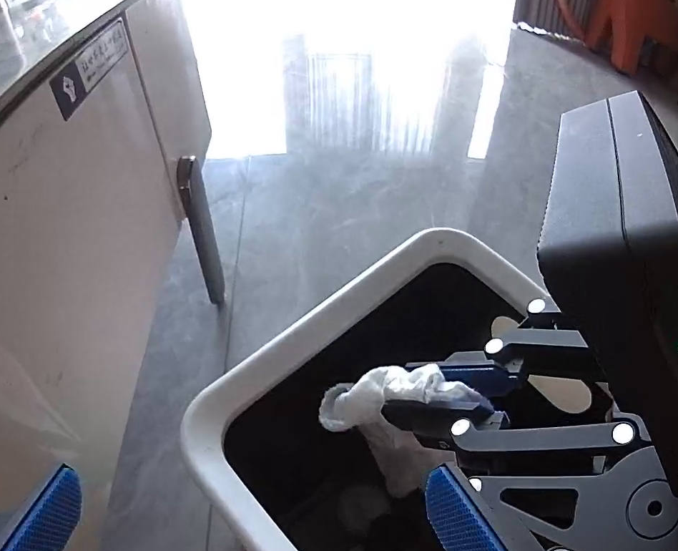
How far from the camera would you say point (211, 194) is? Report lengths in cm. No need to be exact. 74
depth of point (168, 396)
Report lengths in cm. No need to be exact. 48
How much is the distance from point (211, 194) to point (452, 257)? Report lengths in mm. 583
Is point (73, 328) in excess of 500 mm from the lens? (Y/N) N
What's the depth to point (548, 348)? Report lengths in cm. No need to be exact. 16
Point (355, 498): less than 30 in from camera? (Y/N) Y
